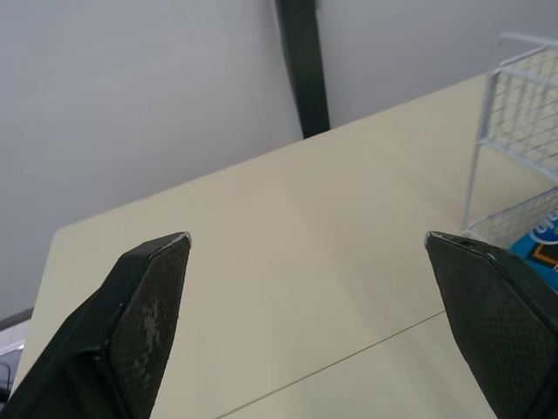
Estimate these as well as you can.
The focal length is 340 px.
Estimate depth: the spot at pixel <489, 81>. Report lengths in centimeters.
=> around 22.1 cm
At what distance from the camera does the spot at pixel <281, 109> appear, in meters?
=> around 0.737 m
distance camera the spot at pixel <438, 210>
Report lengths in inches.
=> around 16.2 in
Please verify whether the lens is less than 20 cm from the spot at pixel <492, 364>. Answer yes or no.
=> yes
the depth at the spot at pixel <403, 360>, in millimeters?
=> around 297 mm
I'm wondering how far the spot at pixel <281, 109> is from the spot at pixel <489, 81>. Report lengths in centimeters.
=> around 55.0 cm
